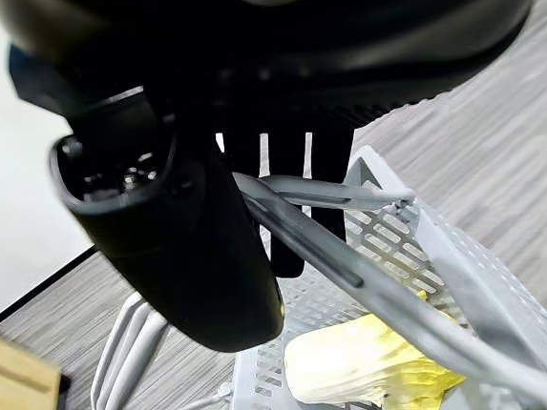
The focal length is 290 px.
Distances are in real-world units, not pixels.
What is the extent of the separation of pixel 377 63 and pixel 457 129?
4.362 feet

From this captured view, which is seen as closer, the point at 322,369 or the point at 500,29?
the point at 500,29

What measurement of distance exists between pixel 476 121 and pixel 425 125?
0.190 metres

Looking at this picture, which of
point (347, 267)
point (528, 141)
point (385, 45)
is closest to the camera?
point (385, 45)

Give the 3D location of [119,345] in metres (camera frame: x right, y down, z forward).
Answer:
(-0.063, 0.058, 0.113)

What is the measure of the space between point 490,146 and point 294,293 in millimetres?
1011

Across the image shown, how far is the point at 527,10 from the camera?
0.056 m

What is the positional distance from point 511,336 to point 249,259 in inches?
4.40

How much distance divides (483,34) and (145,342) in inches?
5.36

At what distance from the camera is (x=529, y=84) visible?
3.778 feet

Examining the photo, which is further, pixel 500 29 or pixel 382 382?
pixel 382 382

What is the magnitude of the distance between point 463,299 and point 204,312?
0.122 meters

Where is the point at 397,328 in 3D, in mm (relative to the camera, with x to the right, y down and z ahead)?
(37, 37, 84)

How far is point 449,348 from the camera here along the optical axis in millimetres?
80

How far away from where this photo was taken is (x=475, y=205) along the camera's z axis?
2.772 feet

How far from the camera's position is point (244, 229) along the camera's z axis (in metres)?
0.062

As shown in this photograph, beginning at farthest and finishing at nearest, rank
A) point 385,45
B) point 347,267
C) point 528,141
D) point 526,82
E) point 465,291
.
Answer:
point 526,82 → point 528,141 → point 465,291 → point 347,267 → point 385,45

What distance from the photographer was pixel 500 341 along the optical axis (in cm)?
11.0

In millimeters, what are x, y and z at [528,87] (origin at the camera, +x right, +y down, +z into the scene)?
(967, -446, 1139)

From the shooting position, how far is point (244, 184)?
0.292 feet

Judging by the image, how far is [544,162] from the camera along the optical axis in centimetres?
84.5

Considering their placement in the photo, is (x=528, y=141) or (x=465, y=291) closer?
(x=465, y=291)

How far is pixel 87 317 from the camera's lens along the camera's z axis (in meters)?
1.186
